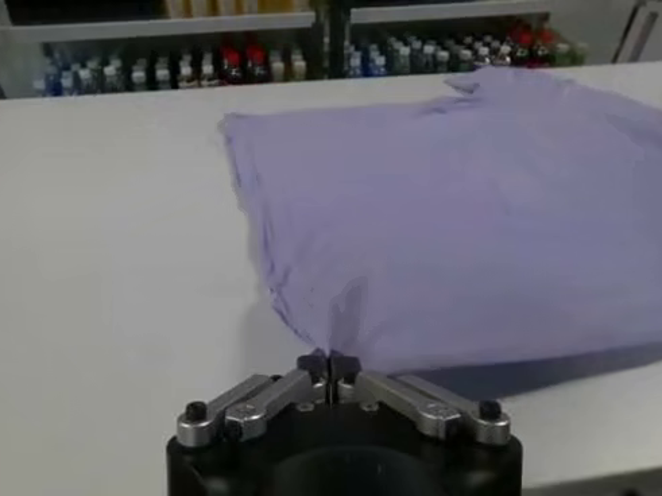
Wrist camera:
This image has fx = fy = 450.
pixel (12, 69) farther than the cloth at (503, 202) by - 813 mm
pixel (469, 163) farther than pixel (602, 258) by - 124 mm
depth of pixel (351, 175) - 457 mm
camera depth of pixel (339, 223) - 395 mm
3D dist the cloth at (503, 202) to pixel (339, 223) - 161 mm
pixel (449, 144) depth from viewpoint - 515 mm
